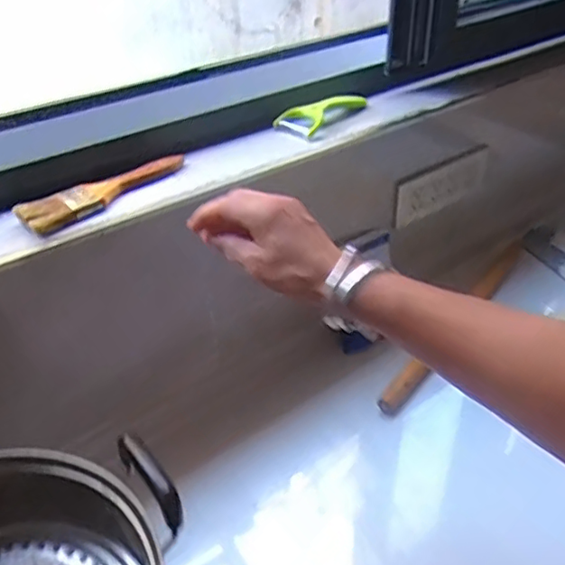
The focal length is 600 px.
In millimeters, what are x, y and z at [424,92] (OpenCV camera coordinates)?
(193, -258, 817)

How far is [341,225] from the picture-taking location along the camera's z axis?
809 millimetres

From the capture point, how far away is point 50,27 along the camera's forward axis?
84.27 inches

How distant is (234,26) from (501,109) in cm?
130.6

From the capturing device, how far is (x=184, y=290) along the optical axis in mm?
728

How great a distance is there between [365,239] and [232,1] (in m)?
1.792

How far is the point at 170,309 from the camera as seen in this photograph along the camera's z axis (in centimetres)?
73.8

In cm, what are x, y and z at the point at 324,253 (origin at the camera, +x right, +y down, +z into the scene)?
(3.0, -2.1, 42.6)

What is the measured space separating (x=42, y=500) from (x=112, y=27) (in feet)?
6.900

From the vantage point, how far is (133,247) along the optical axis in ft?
2.300

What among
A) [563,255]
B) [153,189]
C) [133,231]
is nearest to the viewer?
[153,189]

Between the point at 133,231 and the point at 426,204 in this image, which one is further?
the point at 426,204

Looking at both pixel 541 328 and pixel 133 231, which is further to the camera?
pixel 133 231

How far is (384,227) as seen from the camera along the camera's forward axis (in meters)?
0.829

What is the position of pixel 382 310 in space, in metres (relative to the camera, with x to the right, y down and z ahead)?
(0.066, 0.019, 0.397)

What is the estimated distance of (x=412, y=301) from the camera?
15.24 inches

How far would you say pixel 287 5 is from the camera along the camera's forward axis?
2334 millimetres

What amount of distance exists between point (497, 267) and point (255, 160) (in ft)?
1.927

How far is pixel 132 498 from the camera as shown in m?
0.444

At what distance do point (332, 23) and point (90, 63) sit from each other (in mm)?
980

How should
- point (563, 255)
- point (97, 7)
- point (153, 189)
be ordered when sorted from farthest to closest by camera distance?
point (97, 7) → point (563, 255) → point (153, 189)

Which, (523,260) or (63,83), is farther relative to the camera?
(63,83)

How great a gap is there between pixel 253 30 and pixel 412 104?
1.755 metres
